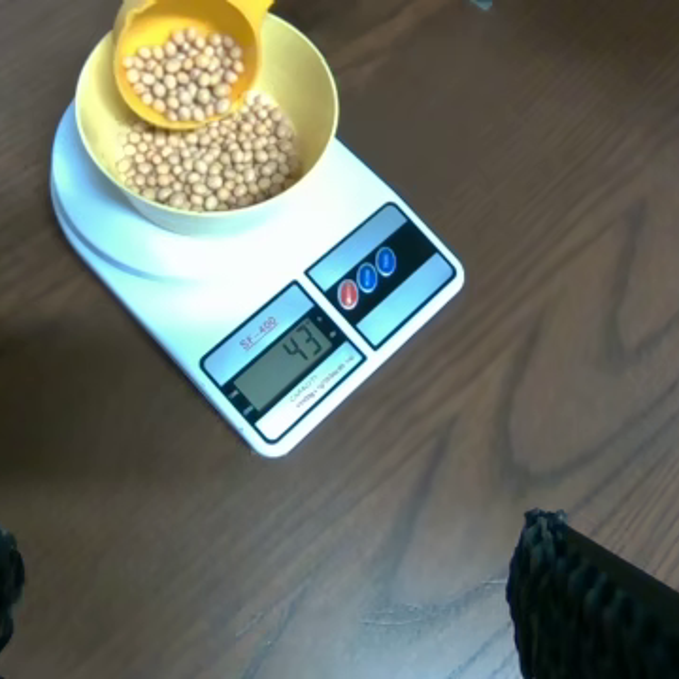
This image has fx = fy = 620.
<question>How far forward must the end effector still travel before its fingertips draw even with the bowl at (x=312, y=104)? Round it. Answer in a sentence.</question>
<answer>Only counting the approach direction, the bowl at (x=312, y=104) is forward of the fingertip plane by 0.26 meters.</answer>
<question>Tell me the sideways offset of the scale at (x=165, y=283) relative to the end effector. Round it. Answer in a sentence.</question>
<answer>The off-center distance of the scale at (x=165, y=283) from the gripper centerline is 0.05 meters left.</answer>
<question>wrist view, fingers at the bowl at (x=312, y=104), up or down? Answer in a sentence.</question>
<answer>Seen from the hand camera, aiming at the bowl at (x=312, y=104) calls for a shift up.</answer>
<question>what sideways move puts the gripper in line with the bowl at (x=312, y=104)? Round it. Answer in a sentence.</question>
<answer>Seen from the wrist camera, the bowl at (x=312, y=104) is offset from the fingertips by 0.02 meters right.</answer>
<question>Advance the TCP 0.33 meters along its approach direction: would it remain short of the display at (x=295, y=355)?</question>
<answer>no</answer>
<question>How far forward of the tool tip is the scale at (x=165, y=283), along the tool axis? Round it. Answer in a sentence.</question>
<answer>The forward distance from the fingertips along the approach axis to the scale at (x=165, y=283) is 0.22 meters.</answer>
